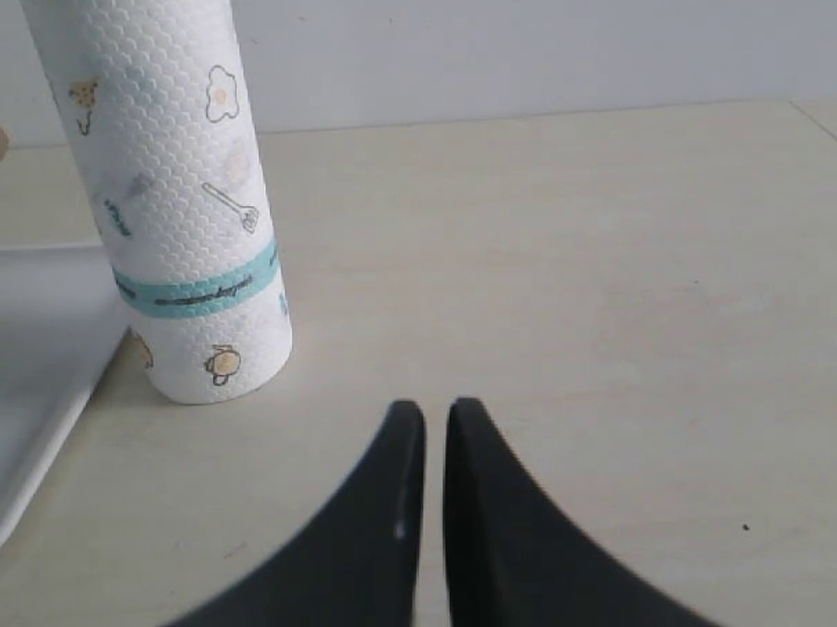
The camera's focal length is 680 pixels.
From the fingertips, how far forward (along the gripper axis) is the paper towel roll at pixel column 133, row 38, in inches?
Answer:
Roughly 7.2 inches ahead of the tips.
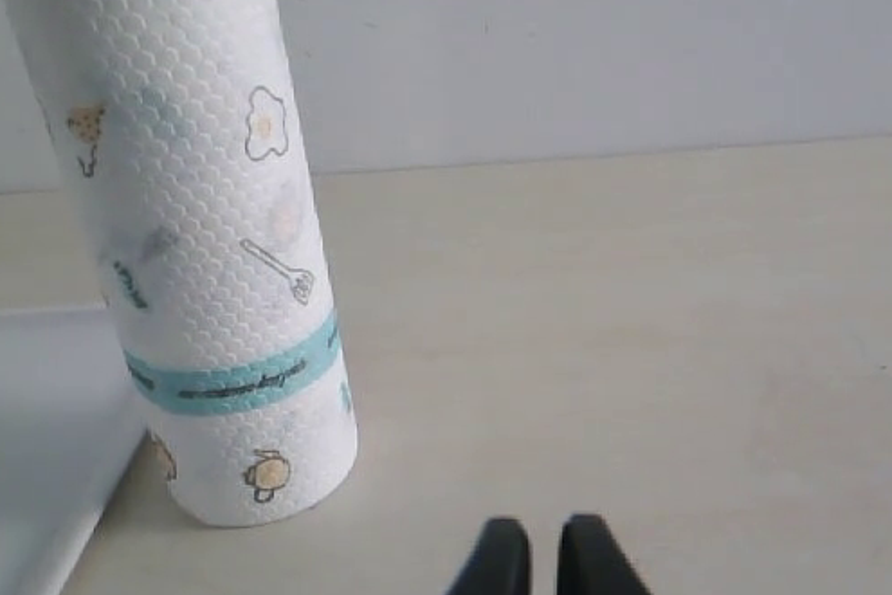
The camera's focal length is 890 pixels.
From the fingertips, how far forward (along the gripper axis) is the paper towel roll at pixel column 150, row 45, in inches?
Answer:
Roughly 7.2 inches ahead of the tips.
